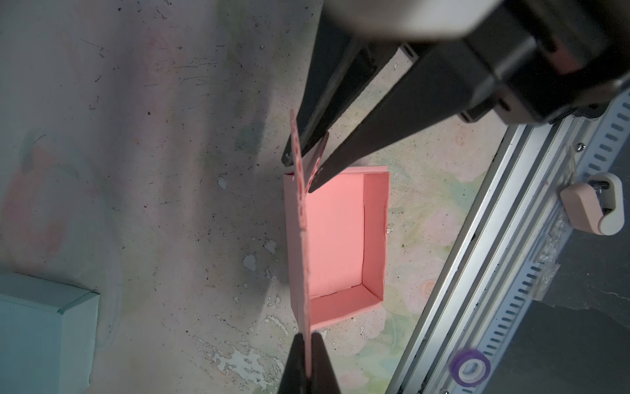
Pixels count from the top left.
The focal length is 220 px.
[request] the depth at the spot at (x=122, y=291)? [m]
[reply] Close to 0.298 meters.
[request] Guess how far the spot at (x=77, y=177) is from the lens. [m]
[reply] The camera is 0.265 meters from the spot at (x=77, y=177).
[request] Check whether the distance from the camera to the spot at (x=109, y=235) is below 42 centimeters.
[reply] yes
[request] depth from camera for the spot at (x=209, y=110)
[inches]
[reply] The depth is 9.9 inches.
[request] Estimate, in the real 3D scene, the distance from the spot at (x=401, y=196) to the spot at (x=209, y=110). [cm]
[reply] Around 24.7 centimeters, point to point.
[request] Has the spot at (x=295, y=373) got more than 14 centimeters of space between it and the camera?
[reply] no
